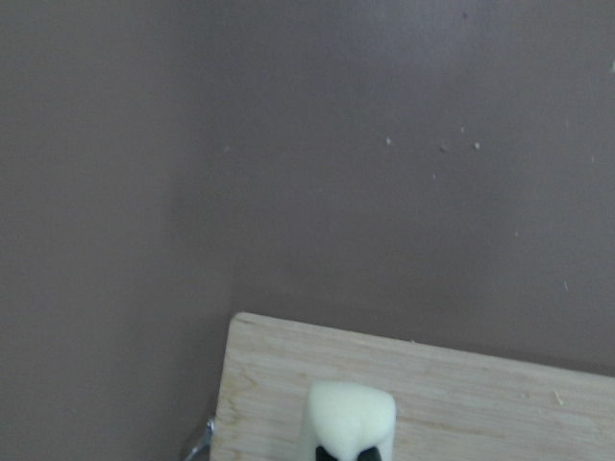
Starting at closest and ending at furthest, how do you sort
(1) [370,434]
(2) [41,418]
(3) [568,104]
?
(1) [370,434]
(3) [568,104]
(2) [41,418]

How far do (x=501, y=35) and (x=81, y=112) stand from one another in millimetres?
253

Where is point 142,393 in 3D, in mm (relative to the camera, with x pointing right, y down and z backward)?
(-102, 101, -272)

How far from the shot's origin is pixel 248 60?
26.4 cm

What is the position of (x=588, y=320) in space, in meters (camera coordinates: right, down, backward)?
(0.162, 0.053, -0.257)

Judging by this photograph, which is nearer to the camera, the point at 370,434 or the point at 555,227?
the point at 370,434

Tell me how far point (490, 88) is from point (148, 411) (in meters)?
0.28

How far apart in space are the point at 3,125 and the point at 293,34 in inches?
7.33

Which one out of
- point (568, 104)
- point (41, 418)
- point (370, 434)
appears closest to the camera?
point (370, 434)

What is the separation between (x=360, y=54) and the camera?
261mm

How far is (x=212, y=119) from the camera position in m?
0.27

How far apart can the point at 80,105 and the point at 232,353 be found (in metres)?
0.17

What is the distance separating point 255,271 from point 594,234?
0.20m

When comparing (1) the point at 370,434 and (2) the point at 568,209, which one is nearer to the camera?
(1) the point at 370,434

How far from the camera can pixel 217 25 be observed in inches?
10.40

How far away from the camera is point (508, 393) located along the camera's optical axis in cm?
24.4

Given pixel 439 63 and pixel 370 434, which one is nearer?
pixel 370 434

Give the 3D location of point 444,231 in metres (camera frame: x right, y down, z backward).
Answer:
(0.080, 0.002, -0.261)

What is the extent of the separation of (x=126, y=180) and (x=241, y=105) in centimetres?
8.3

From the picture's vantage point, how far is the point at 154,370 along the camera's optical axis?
0.889 ft

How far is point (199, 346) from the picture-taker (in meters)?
0.27

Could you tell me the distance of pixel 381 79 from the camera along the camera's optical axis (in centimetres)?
26.1

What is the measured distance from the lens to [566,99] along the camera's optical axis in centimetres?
25.6
